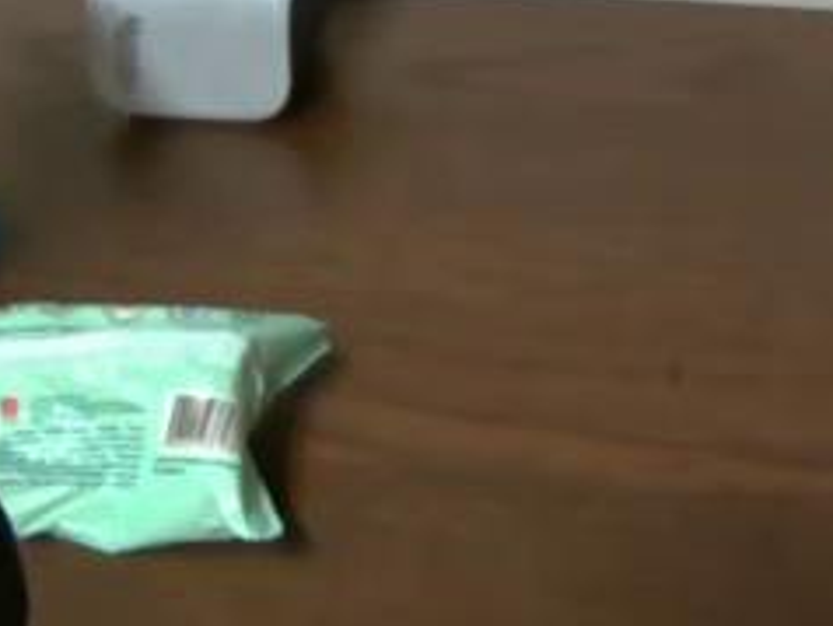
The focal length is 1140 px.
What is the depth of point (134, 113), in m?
0.500
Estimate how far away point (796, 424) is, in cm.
34.6
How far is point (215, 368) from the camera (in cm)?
30.8
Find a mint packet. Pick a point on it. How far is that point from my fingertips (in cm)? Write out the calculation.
Where the fingertips would meet: pixel (564, 576), depth ≈ 9.5 cm
Mint packet: pixel (75, 407), depth ≈ 30.0 cm
Forward = object depth - fingertip depth = 30.0 - 9.5 = 20.5 cm
Right of the fingertips ≈ -13.0 cm
Down from the fingertips ≈ 3.1 cm
Distance = √(forward² + right² + down²) = √(20.5² + (-13.0)² + 3.1²) = 24.5 cm
